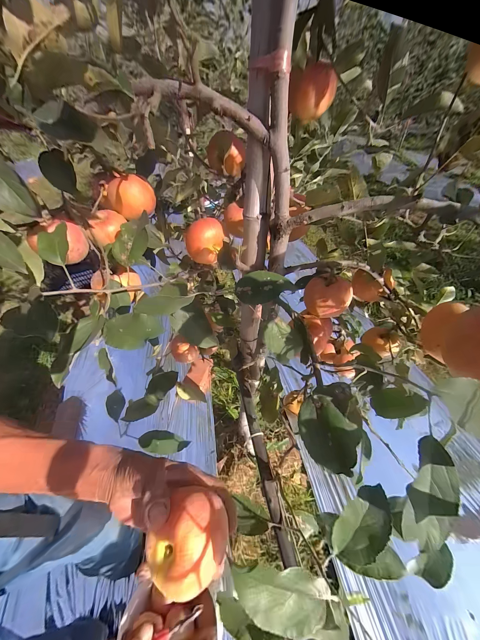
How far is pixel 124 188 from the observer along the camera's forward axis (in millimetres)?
405

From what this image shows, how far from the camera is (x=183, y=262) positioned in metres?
0.543

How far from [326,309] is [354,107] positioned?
1.704 ft

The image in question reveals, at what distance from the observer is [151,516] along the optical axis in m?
0.209

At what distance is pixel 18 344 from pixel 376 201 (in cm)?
225.5

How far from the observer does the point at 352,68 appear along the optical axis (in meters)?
0.439

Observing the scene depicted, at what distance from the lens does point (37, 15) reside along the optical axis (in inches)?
9.18

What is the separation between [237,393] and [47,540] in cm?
83.9

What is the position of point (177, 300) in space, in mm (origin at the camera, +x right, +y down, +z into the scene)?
(-86, -27, 311)

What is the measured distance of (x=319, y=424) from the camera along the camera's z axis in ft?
0.841

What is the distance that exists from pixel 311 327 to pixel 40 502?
2.050ft

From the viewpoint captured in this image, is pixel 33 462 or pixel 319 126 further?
pixel 319 126

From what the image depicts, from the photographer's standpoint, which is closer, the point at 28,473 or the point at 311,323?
the point at 28,473

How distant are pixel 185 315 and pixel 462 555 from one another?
55.34 inches

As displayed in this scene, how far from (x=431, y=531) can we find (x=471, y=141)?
396 mm

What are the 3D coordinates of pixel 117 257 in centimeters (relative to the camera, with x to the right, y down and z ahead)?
(-19.8, -10.1, 36.6)

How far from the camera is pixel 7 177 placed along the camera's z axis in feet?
0.869

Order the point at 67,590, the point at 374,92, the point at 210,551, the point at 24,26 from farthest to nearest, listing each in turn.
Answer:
the point at 67,590 > the point at 374,92 > the point at 24,26 > the point at 210,551

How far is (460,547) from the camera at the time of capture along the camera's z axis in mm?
884

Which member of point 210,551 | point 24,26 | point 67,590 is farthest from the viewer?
point 67,590

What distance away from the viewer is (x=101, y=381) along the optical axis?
139.0 centimetres

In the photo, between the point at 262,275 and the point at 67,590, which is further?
the point at 67,590

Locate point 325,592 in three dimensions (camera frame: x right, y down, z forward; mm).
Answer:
(73, 232, 193)
